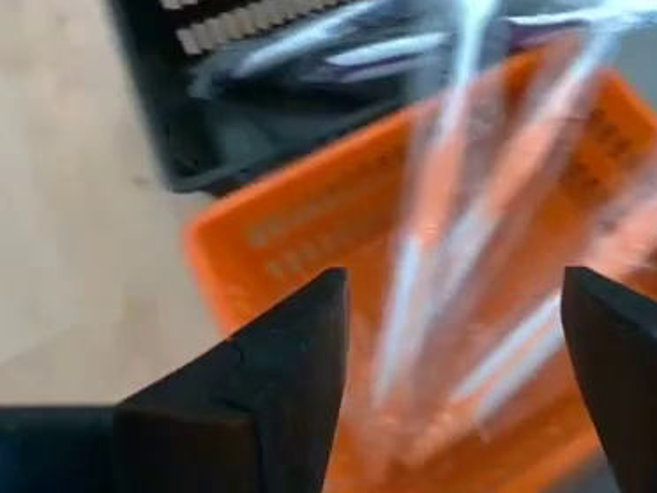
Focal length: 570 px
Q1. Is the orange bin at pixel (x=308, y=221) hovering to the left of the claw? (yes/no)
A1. yes

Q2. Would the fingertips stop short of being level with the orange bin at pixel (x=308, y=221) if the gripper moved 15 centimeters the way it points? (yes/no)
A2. no

